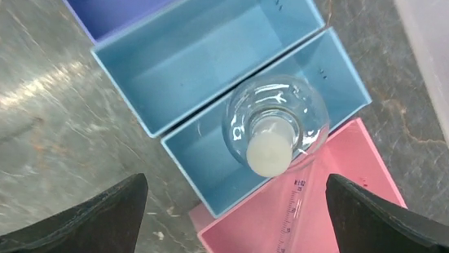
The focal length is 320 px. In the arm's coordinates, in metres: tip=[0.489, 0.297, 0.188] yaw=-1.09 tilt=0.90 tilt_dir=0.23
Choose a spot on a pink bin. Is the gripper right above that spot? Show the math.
Pink bin: pixel (239, 239)
Where the gripper would land: (186, 159)
Error right in the picture ~ 0.053 m
Error up in the picture ~ -0.082 m
Picture right, in the arm's axes = (cos(yaw), sin(yaw)) = (cos(-1.09), sin(-1.09)) = (0.462, -0.887)
Picture up, in the arm's axes = (-sin(yaw), cos(yaw)) = (0.887, 0.462)
Move = error right * picture right + error up * picture up = 0.053 * (0.462, -0.887) + (-0.082) * (0.887, 0.462) = (-0.048, -0.085) m
Target = tip + move = (0.489, 0.297) + (-0.048, -0.085) = (0.441, 0.212) m
Length of the move = sqrt((-0.048)**2 + (-0.085)**2) = 0.098 m
Lined up (within 0.02 m)? 0.098 >= 0.02, so no
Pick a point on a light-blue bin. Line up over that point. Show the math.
Light-blue bin: pixel (178, 59)
Where the gripper would land: (186, 159)
Error right in the picture ~ -0.007 m
Error up in the picture ~ 0.095 m
Picture right, in the arm's axes = (cos(yaw), sin(yaw)) = (cos(-1.09), sin(-1.09)) = (0.462, -0.887)
Picture up, in the arm's axes = (-sin(yaw), cos(yaw)) = (0.887, 0.462)
Move = error right * picture right + error up * picture up = -0.007 * (0.462, -0.887) + 0.095 * (0.887, 0.462) = (0.081, 0.050) m
Target = tip + move = (0.489, 0.297) + (0.081, 0.050) = (0.570, 0.347) m
Length of the move = sqrt(0.081**2 + 0.050**2) = 0.095 m
Lined up before moving (within 0.02 m)? 0.095 >= 0.02, so no
